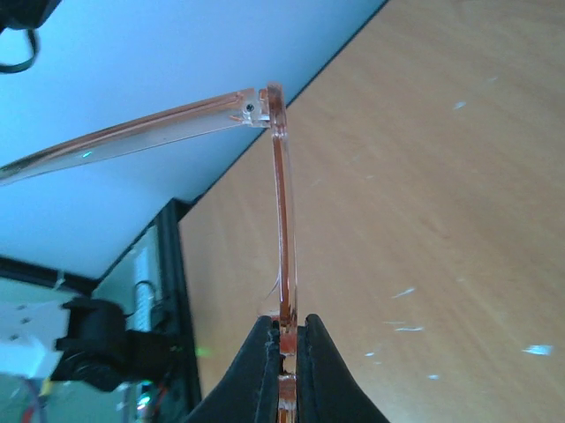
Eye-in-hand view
**Question:** Could you estimate how far the surface at [370, 315] is from the camera?
**Answer:** roughly 30.4 cm

**Question:** Estimate depth: the surface at [492, 265].
**Answer:** roughly 25.5 cm

**Question:** What's the length of the vector from the surface at [79, 185] to the surface at [359, 306]?
**Answer:** roughly 52.9 cm

**Question:** Estimate depth: the surface at [79, 185].
**Answer:** roughly 59.9 cm

**Question:** How far is the surface at [349, 26] from the surface at [370, 315]?
**Answer:** roughly 44.9 cm

